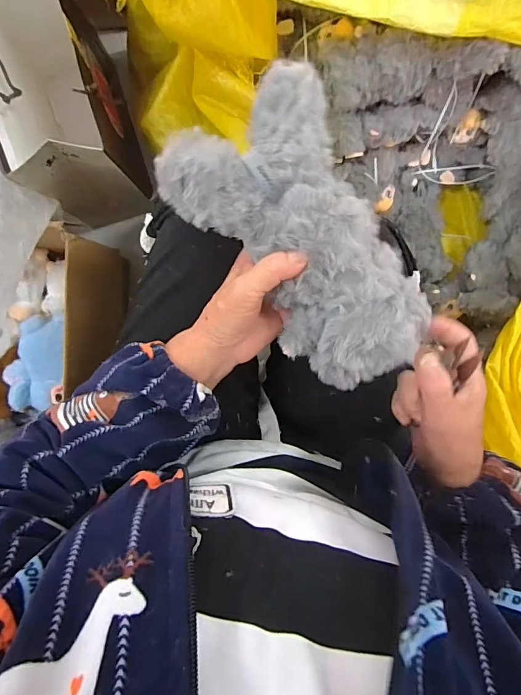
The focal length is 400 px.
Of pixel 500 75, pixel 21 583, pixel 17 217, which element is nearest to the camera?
pixel 21 583

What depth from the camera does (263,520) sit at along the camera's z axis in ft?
0.809

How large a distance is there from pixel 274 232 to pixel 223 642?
0.796 feet

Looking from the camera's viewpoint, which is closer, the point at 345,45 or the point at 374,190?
the point at 345,45

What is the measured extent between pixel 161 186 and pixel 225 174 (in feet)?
0.201

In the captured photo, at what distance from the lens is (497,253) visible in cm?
70.9

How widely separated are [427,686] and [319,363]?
0.632ft

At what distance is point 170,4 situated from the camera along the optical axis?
0.421 meters

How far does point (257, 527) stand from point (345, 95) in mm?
559

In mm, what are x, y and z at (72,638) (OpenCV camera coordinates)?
(-82, 128, 177)

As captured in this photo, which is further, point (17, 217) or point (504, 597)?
point (17, 217)

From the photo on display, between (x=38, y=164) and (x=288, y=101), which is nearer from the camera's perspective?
(x=288, y=101)

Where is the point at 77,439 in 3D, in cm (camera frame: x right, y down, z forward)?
(-13.1, 6.6, 29.1)

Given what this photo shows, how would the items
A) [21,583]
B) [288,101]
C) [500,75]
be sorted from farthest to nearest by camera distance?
[500,75] → [288,101] → [21,583]

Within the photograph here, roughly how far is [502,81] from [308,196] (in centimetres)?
53.8

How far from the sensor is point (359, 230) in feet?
0.919

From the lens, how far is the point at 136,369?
0.973 feet

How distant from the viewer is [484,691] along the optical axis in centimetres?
20.3

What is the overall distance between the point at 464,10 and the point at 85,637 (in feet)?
2.225

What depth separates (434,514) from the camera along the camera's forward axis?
1.030 feet

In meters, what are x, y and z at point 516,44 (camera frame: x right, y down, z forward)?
(0.318, -0.377, 0.501)

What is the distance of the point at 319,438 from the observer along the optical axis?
0.380 m

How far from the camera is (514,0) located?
0.463 meters
